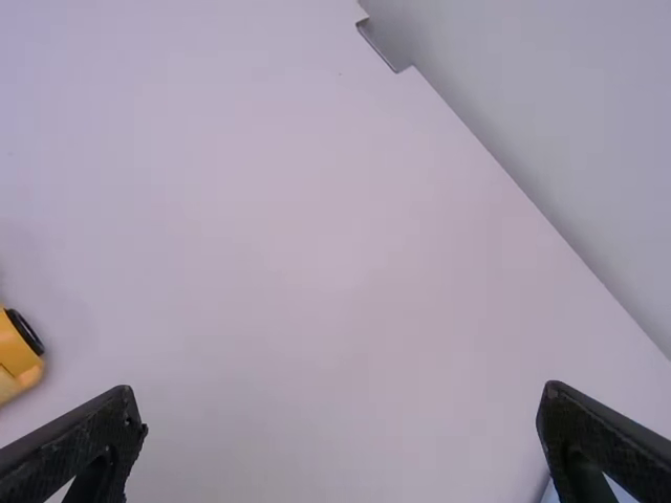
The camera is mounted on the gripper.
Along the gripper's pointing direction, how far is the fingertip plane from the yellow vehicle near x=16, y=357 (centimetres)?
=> 7.4 centimetres
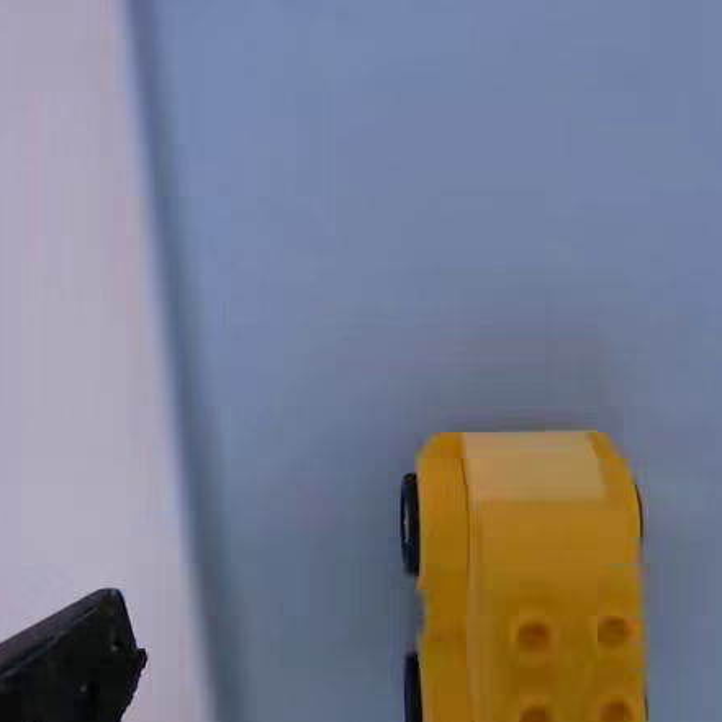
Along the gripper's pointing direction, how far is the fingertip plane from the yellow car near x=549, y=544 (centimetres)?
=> 3.3 centimetres
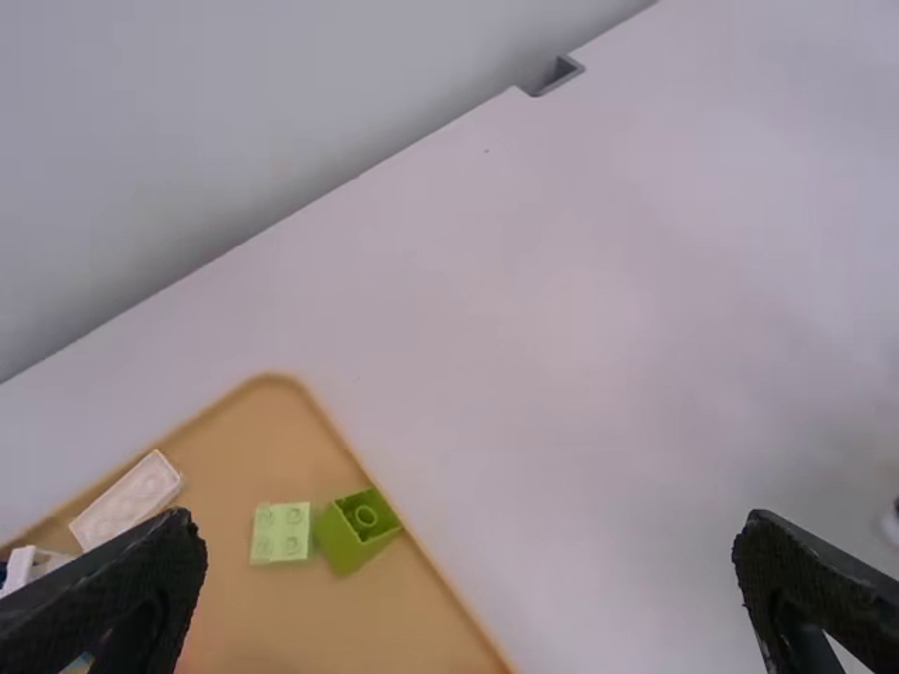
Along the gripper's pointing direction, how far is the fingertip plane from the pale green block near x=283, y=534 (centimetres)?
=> 16.2 centimetres
